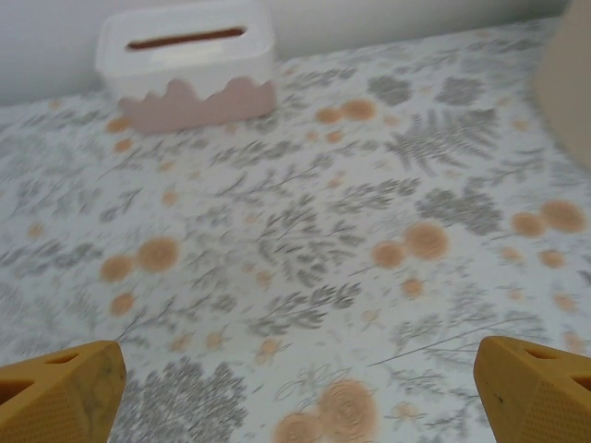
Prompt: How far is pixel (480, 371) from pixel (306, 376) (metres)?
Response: 0.221 metres

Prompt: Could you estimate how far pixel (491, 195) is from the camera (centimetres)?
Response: 38.2 centimetres

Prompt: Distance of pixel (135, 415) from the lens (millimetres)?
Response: 279 millimetres

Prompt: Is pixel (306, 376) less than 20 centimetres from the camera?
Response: Nope

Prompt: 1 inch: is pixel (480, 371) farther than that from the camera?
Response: Yep

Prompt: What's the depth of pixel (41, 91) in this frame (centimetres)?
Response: 52.5 centimetres

